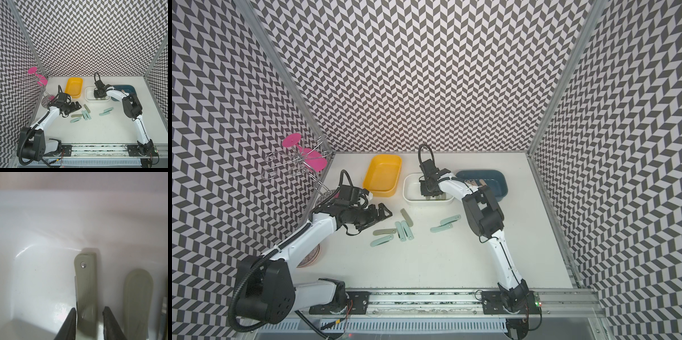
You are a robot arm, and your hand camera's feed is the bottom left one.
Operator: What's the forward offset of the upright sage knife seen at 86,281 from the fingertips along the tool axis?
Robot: approx. 1 cm
